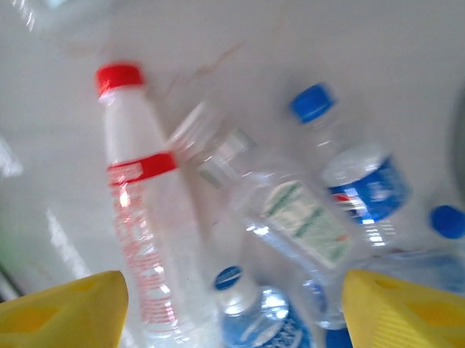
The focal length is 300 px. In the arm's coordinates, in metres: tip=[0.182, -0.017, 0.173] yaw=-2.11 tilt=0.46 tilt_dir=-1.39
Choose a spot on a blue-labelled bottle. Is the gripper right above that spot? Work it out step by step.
Blue-labelled bottle: pixel (264, 320)
Going straight down, the gripper lands at: (173, 203)
Error right in the image ≈ 0.060 m
Error up in the image ≈ -0.091 m
Image right, in the arm's axes = (cos(yaw), sin(yaw)) = (cos(-2.11), sin(-2.11)) = (-0.513, -0.858)
Image up, in the arm's axes = (-sin(yaw), cos(yaw)) = (0.858, -0.513)
Move = error right × image right + error up × image up = 0.060 × (-0.513, -0.858) + (-0.091) × (0.858, -0.513) = (-0.109, -0.005) m
New position = tip + move = (0.182, -0.017) + (-0.109, -0.005) = (0.073, -0.022) m
Length of the move = √((-0.109)² + (-0.005)²) = 0.109 m
Lined up (within 0.02 m)? 0.109 ≥ 0.02, so no
